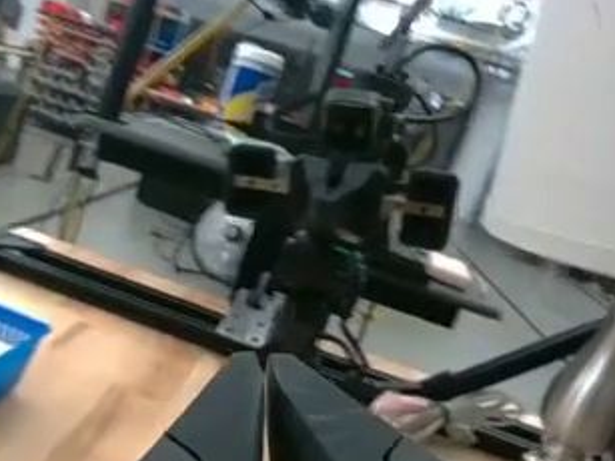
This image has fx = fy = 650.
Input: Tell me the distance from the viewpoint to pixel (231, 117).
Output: 143.6cm
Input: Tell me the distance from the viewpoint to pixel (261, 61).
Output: 146.7cm
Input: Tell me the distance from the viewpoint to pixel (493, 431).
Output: 69.5cm
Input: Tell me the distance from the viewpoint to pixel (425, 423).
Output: 65.3cm
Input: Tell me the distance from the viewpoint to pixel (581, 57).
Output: 42.1cm
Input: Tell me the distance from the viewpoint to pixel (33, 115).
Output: 404.9cm
